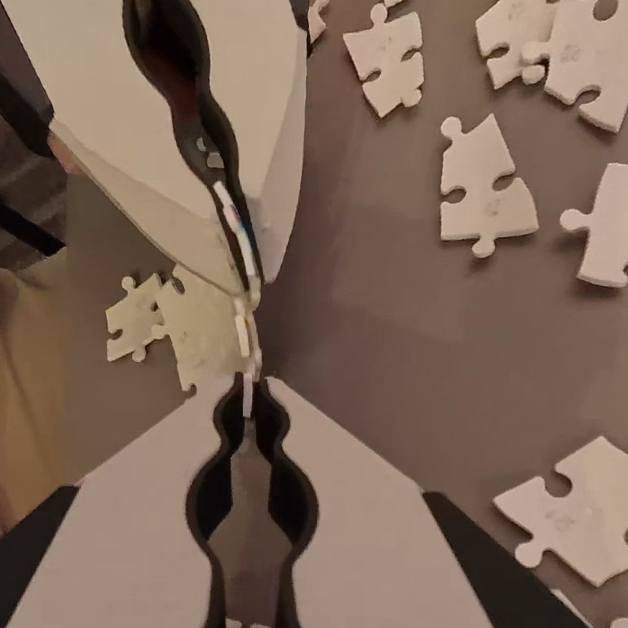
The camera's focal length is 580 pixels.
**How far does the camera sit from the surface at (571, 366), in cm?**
15.0 cm

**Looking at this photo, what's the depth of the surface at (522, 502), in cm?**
13.7 cm

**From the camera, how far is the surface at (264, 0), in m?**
0.149 m

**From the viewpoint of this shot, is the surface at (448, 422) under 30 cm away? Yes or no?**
yes

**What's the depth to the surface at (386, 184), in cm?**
20.0 cm

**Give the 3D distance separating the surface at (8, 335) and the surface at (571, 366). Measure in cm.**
30.5 cm

